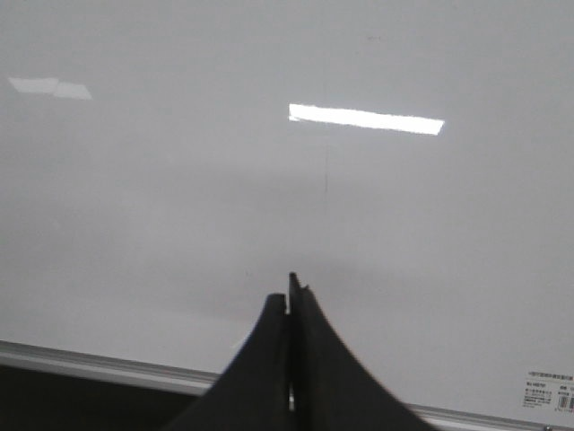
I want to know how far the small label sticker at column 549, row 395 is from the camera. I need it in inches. 13.0 inches, roughly.
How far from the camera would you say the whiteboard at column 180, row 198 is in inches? Roughly 12.8 inches.
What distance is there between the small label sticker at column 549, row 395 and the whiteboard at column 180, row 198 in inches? approx 12.2 inches
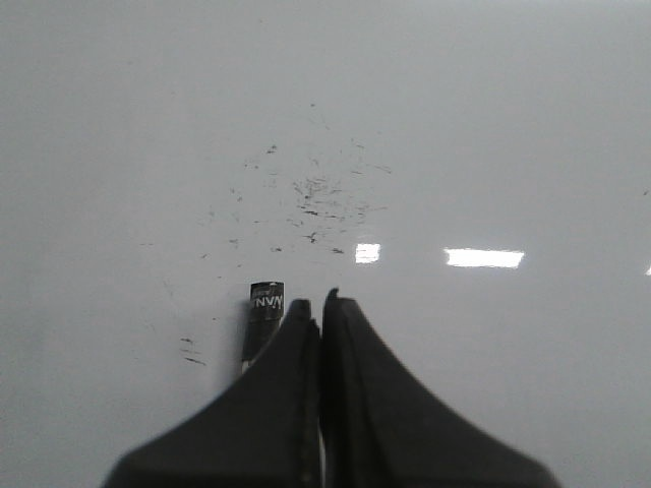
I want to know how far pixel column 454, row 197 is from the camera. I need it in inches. 13.3 inches, roughly.
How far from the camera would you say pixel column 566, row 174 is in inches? Roughly 13.4 inches.
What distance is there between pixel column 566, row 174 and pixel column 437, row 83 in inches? approx 4.2 inches
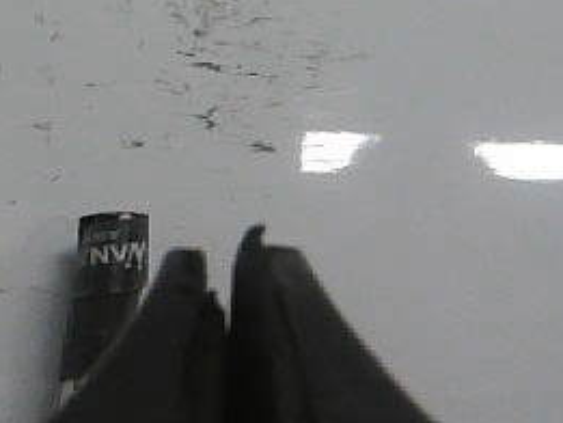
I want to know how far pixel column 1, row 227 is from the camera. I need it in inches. 13.1 inches, roughly.
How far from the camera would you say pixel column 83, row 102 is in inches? Roughly 13.1 inches.
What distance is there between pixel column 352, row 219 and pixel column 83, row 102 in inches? approx 3.7 inches
